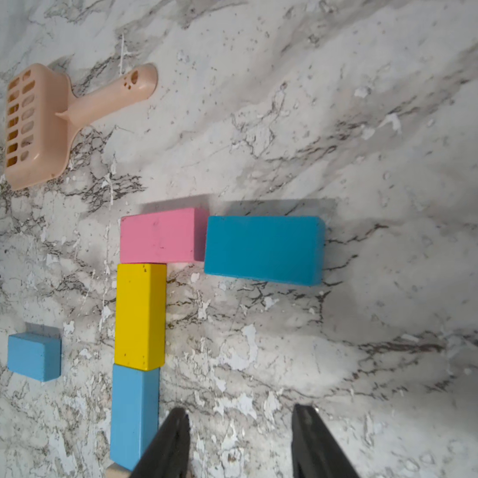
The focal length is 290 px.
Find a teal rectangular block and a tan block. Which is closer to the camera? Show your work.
Teal rectangular block: at (256, 247), depth ≈ 14.2 cm
Tan block: at (116, 474), depth ≈ 18.4 cm
Comparison: 14.2 < 18.4
Closer to the camera: teal rectangular block
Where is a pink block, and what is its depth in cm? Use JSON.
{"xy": [160, 236], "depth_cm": 17.4}
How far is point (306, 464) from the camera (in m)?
0.078
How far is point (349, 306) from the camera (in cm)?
13.6
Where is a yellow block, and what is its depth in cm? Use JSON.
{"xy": [140, 281], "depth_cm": 18.1}
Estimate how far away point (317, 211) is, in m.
0.145
